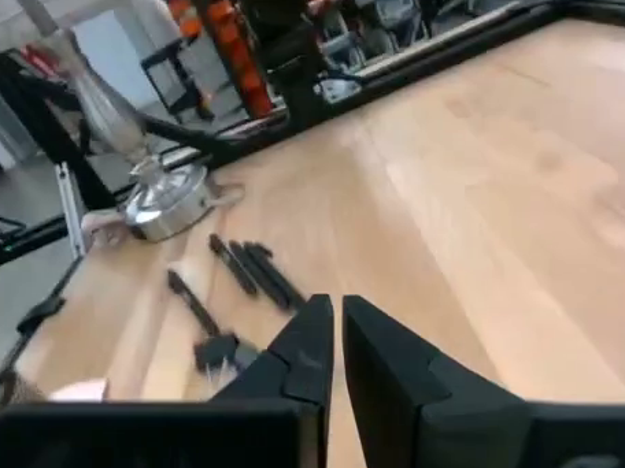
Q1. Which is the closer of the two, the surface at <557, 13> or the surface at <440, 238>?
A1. The surface at <440, 238>

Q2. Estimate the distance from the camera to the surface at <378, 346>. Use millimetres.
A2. 76 mm

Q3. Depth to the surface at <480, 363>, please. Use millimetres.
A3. 235 mm

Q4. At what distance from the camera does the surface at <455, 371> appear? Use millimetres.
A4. 67 mm

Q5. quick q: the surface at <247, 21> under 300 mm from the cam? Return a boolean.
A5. False

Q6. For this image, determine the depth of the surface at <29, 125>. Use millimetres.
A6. 604 mm

